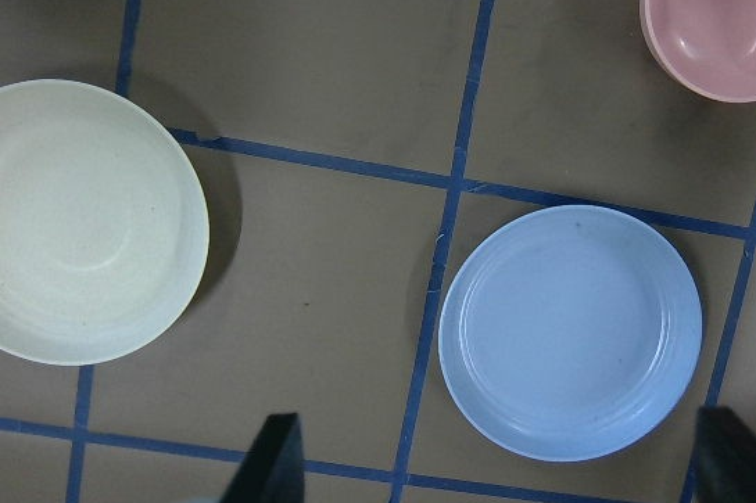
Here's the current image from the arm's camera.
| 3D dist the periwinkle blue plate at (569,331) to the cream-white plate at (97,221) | 14 inches. |
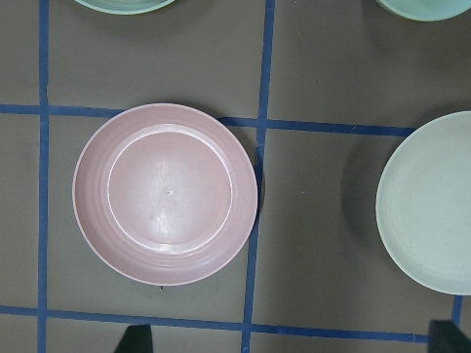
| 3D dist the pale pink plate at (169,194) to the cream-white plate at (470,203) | 13 inches. |
